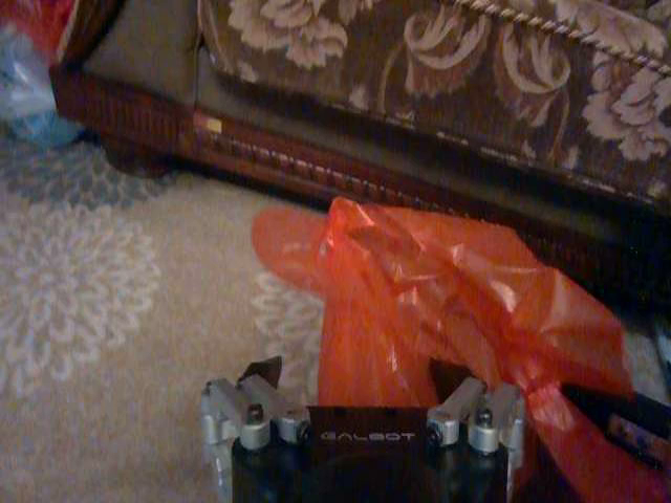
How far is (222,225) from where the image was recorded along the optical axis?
748mm

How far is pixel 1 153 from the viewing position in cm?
70.7

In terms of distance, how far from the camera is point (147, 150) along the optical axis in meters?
0.75

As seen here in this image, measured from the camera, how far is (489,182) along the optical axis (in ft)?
2.46

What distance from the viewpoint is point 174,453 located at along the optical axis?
452 mm

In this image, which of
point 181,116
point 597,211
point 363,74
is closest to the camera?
point 363,74

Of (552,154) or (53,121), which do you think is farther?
(53,121)

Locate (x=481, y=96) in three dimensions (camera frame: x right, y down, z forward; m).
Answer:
(0.240, -0.202, 0.579)

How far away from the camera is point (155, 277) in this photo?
0.62 metres

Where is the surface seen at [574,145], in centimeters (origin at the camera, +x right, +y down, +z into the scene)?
(41.6, -14.7, 60.6)

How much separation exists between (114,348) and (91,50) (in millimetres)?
430

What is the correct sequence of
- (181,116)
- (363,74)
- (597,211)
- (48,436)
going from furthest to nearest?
(597,211)
(181,116)
(363,74)
(48,436)

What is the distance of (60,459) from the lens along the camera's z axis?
414 mm

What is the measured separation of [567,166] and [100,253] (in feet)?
2.82

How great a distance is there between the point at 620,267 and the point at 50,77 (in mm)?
1281

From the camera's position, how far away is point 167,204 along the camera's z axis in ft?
2.44

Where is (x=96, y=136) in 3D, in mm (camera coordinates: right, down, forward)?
(-582, -212, 809)

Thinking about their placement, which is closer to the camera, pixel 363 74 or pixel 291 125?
pixel 363 74

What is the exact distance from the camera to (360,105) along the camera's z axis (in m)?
0.59

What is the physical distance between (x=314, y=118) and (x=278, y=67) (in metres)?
0.14

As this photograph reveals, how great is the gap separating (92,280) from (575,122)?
85.7 centimetres

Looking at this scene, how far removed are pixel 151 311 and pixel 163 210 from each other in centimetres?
22.1
